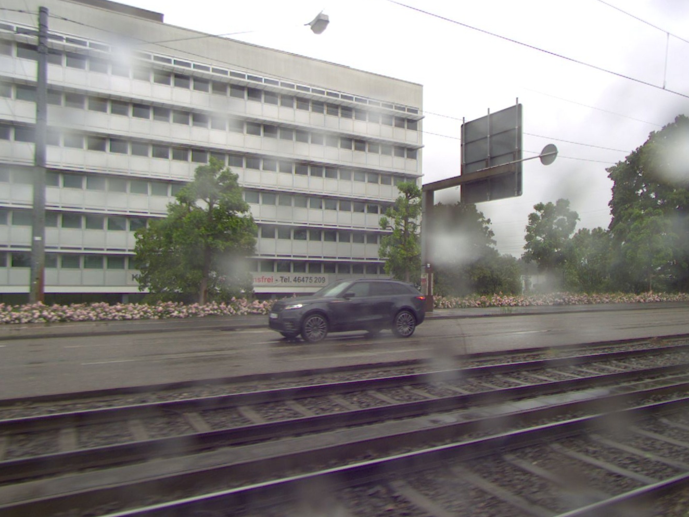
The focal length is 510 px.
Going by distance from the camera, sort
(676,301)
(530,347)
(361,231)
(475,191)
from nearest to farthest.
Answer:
(530,347), (475,191), (676,301), (361,231)

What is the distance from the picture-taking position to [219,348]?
11.8m

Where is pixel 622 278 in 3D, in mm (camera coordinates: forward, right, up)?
(54519, 30017, -2132)

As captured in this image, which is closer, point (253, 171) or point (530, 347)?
point (530, 347)

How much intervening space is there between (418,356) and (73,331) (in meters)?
11.4

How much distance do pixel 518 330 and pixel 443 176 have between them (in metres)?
9.46

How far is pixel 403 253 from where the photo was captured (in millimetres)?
27643

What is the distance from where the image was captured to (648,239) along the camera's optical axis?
37304 mm

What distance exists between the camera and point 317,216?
56706mm

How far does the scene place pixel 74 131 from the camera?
45972mm

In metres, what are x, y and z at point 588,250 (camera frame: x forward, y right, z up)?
(64.53, 31.15, 0.93)

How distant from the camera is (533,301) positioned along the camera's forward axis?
30296mm

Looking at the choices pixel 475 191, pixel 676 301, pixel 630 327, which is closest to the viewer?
pixel 630 327

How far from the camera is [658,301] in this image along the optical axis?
3110cm

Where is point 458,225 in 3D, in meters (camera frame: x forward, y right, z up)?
(49.48, 11.05, 3.09)

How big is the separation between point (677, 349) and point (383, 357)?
7.56 m

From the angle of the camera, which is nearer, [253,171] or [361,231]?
[253,171]

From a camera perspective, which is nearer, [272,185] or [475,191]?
[475,191]

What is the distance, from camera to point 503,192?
2067 cm

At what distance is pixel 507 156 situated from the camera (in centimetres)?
2029

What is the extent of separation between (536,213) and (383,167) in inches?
1111

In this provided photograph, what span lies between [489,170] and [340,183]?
3853 cm

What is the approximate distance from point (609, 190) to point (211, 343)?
151 ft
